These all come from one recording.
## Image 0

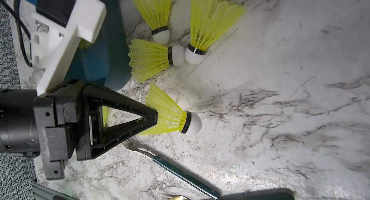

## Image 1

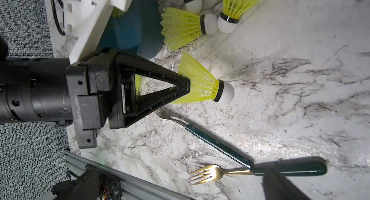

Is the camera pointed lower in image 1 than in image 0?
yes
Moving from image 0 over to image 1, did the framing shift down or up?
down
